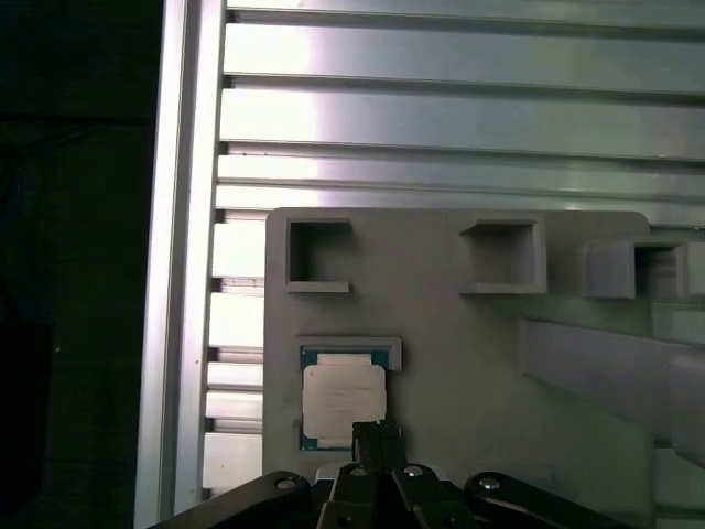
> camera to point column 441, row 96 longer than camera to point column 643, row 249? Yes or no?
yes
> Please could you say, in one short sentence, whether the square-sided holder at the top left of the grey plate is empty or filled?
The holder is empty.
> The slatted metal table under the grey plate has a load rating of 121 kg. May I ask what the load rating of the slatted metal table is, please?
121 kg
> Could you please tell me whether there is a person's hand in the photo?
No, there isn't.
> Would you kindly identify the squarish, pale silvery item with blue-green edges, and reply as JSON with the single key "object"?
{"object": "cpu"}
